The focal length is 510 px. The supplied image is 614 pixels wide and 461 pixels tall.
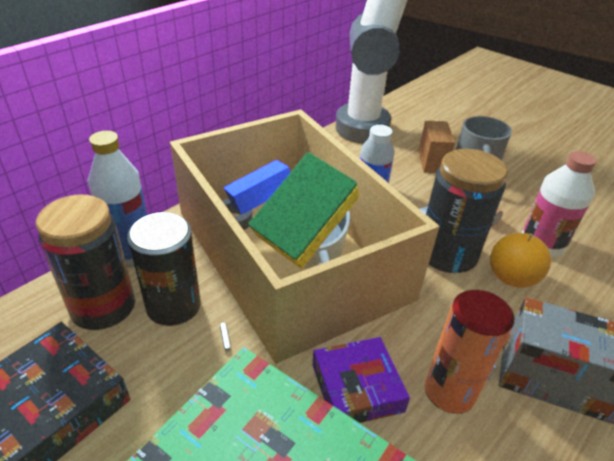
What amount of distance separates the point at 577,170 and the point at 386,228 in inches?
9.51

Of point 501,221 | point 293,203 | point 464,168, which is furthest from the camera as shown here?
point 501,221

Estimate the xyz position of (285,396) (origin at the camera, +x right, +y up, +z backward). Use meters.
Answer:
(-0.020, -0.152, -0.462)

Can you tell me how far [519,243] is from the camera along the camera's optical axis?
2.069 ft

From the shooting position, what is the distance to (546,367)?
1.659 feet

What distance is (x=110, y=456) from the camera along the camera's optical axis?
0.466 meters

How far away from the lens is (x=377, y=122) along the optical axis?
0.908 meters

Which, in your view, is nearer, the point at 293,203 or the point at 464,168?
the point at 293,203

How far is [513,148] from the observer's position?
3.040 ft

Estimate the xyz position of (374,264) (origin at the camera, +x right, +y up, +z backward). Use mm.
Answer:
(70, -36, -538)

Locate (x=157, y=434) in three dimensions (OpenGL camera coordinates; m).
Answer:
(-0.128, -0.175, -0.427)

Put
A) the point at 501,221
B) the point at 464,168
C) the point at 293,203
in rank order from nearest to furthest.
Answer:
the point at 293,203, the point at 464,168, the point at 501,221

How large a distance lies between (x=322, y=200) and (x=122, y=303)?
256 mm

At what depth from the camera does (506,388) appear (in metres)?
0.544

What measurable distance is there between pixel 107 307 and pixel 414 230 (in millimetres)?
348

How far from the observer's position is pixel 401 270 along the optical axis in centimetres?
57.3

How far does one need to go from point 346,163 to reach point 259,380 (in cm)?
31.5

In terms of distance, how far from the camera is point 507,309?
452 millimetres

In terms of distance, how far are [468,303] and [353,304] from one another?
0.143m

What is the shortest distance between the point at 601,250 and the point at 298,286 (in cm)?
47.8

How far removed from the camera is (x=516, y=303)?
0.641 metres
